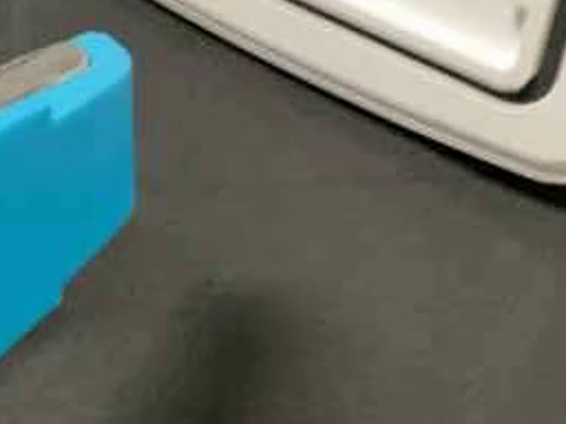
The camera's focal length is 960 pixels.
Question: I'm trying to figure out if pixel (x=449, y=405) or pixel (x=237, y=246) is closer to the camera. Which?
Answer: pixel (x=449, y=405)

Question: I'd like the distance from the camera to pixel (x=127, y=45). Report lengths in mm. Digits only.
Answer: 317

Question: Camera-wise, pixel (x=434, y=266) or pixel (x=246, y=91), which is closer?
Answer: pixel (x=434, y=266)

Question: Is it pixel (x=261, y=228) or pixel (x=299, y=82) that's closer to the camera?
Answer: pixel (x=261, y=228)

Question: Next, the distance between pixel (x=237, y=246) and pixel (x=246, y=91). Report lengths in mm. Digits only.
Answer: 72

